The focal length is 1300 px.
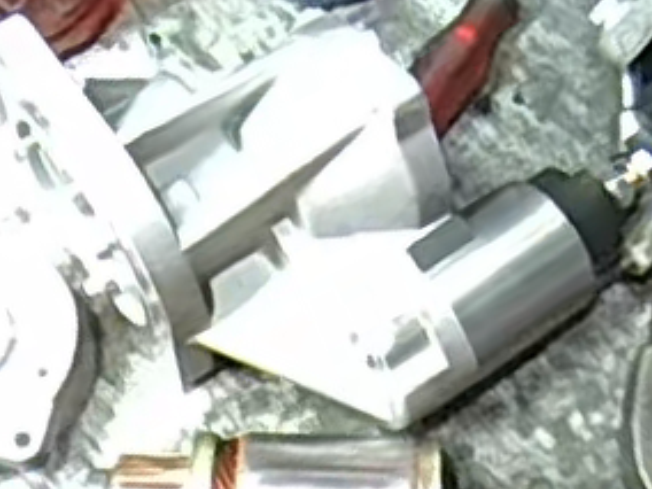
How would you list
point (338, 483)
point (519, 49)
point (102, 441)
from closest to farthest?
point (338, 483), point (102, 441), point (519, 49)

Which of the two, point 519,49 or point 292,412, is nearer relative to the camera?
point 292,412

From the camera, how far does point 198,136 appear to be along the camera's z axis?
42.9 cm

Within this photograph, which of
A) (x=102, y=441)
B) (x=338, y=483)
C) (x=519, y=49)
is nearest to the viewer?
(x=338, y=483)

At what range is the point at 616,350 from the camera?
476 mm

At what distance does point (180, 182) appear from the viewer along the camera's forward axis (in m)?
0.42

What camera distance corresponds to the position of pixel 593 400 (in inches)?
18.49

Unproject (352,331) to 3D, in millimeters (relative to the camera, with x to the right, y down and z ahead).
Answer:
(9, 29, 427)

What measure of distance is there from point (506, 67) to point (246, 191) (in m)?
0.15

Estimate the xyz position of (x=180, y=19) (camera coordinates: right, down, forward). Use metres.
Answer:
(-0.061, -0.094, 0.541)

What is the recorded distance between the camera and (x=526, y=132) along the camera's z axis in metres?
0.52

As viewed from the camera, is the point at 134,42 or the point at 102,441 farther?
the point at 134,42

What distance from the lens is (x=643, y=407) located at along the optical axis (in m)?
0.44

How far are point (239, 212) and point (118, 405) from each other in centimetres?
10.2

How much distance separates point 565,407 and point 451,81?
0.436 ft

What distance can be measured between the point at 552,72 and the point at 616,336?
114mm

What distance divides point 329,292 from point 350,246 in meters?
0.02

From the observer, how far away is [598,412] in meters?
0.47

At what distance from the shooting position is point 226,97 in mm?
432

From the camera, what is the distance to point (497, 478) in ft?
1.51

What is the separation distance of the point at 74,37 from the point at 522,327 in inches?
8.67

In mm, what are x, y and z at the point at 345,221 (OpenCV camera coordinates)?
(6, -8, 429)

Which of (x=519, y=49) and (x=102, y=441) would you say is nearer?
(x=102, y=441)
